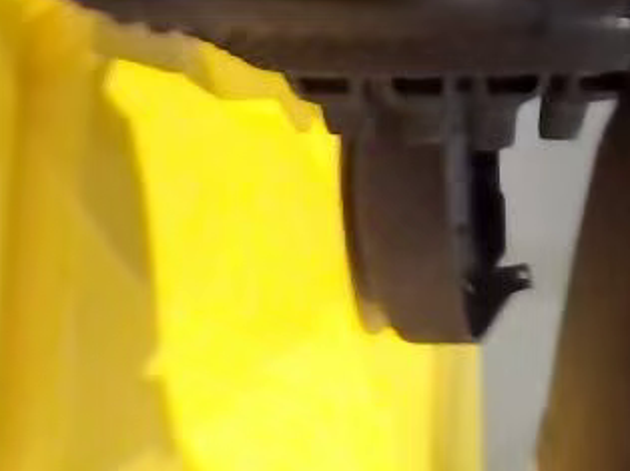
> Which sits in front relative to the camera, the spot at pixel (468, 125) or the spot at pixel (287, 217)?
spot at pixel (468, 125)
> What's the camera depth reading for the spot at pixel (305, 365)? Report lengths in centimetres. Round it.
21
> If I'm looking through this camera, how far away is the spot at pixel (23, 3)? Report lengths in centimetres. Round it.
12
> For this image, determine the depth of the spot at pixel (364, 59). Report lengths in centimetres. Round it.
7
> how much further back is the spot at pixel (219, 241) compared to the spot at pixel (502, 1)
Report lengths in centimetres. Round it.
12
